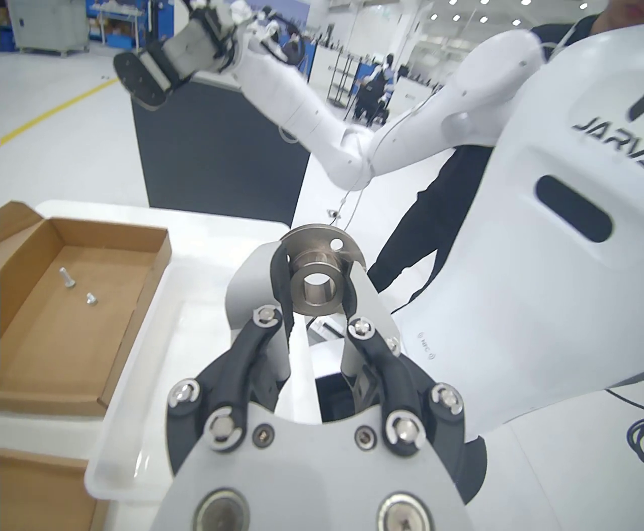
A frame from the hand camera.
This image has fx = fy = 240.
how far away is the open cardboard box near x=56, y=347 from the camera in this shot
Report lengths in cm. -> 33.3
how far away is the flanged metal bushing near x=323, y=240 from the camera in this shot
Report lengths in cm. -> 13.5
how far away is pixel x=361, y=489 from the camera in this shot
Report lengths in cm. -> 5.0
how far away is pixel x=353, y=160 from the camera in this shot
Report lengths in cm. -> 48.2
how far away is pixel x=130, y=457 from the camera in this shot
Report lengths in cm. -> 27.5
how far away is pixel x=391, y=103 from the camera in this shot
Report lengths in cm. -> 562.4
